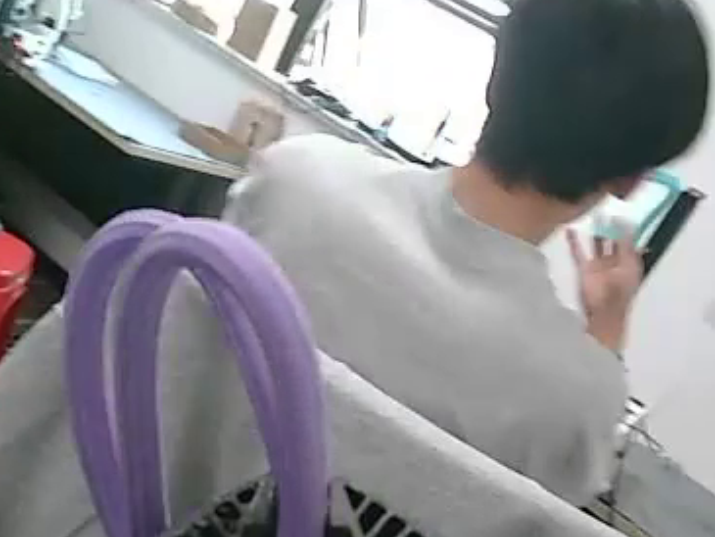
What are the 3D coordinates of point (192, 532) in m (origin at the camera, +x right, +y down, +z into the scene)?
(-0.021, 0.034, 0.112)

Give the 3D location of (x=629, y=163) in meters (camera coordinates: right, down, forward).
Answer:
(0.221, -0.085, 0.720)

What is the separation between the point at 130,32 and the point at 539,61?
8.367 ft

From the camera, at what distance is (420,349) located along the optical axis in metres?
0.693

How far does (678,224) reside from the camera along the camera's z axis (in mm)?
1796

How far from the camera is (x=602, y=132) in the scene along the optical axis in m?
0.703

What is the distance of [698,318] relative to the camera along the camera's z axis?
2060mm

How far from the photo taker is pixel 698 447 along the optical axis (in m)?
2.022

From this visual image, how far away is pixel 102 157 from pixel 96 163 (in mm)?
28

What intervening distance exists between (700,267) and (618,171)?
1473 millimetres

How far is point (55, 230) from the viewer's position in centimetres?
274.4

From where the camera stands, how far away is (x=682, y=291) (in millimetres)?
2086

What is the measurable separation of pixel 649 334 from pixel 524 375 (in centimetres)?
150.5

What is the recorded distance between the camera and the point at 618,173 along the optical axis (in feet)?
2.383

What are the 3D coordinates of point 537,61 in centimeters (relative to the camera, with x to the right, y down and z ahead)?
(14.1, -16.1, 70.4)

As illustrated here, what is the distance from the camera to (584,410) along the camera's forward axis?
74.4 cm
